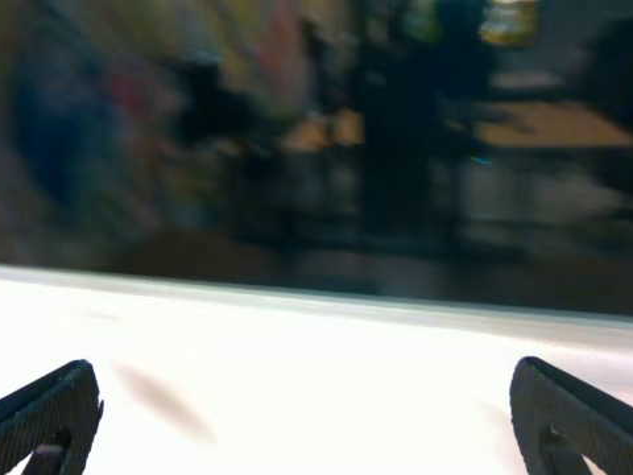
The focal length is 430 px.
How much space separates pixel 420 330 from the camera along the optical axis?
0.424m

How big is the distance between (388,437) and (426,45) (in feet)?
3.187

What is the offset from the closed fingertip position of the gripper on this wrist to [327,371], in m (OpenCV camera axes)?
(0.015, 0.098, 0.331)

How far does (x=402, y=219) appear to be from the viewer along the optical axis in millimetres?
1277

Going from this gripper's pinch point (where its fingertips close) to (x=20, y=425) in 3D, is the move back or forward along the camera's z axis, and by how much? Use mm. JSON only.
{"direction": "back", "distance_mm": 24}

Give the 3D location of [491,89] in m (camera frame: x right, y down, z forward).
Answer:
(0.440, -0.375, 1.093)

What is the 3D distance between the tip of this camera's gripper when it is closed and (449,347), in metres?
0.339

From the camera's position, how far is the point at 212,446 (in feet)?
1.605

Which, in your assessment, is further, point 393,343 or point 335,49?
point 335,49

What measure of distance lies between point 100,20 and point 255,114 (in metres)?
0.554

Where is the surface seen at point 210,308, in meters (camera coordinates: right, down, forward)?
(-0.128, 0.085, 0.509)

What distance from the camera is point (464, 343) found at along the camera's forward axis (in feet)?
1.316

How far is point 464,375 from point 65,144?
1.537 m

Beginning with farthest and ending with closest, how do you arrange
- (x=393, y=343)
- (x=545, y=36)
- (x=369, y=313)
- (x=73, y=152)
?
(x=73, y=152) > (x=545, y=36) > (x=369, y=313) > (x=393, y=343)

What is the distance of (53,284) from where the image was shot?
590 millimetres

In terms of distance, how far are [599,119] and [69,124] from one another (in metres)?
1.581

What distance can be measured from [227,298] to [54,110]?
129.6 centimetres

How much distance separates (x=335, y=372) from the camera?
423 millimetres

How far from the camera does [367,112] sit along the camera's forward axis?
1189mm

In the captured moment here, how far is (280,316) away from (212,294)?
0.099 m

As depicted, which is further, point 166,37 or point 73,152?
point 73,152

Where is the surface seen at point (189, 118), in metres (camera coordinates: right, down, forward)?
(-0.398, -0.373, 1.319)

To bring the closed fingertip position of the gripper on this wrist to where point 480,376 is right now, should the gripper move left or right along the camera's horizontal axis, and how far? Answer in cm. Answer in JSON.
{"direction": "right", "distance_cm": 14.8}

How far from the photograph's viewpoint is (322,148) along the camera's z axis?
1.259 meters

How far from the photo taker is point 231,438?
0.485 m

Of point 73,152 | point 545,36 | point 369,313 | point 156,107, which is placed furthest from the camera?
point 73,152
